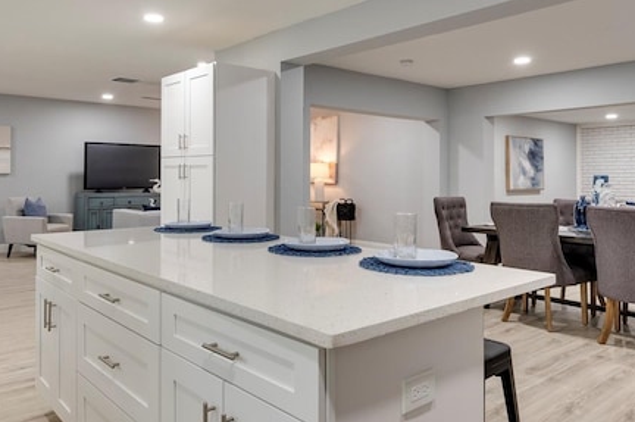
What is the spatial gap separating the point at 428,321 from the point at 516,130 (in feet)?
26.1

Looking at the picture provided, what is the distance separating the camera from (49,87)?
754 cm

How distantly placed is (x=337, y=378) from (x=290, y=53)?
3.90 m

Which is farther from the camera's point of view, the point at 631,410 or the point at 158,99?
the point at 158,99

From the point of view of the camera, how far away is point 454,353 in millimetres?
1329

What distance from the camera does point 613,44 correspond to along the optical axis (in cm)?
510

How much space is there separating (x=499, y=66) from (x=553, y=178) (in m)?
4.26

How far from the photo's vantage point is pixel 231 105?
4.55 m

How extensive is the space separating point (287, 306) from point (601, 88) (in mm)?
5917

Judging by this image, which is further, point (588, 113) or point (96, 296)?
point (588, 113)

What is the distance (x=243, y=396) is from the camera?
1187 millimetres

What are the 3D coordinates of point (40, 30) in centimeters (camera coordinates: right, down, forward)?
(-235, -153, 466)

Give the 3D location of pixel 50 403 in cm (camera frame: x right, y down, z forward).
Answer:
(-118, 85, 235)

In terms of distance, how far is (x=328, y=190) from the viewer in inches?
382

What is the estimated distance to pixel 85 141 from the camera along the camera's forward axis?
8938 millimetres

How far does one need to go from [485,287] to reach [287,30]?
12.2 ft

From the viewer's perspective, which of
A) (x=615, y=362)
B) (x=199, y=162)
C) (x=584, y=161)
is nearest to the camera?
(x=615, y=362)

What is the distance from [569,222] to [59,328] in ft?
19.0

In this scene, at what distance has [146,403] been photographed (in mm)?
1567

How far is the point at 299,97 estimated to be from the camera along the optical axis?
4728 mm

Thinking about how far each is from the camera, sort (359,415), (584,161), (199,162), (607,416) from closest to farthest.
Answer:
(359,415) → (607,416) → (199,162) → (584,161)

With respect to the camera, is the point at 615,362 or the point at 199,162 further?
the point at 199,162

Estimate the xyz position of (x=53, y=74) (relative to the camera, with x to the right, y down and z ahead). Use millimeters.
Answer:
(-3186, -1644, 6611)
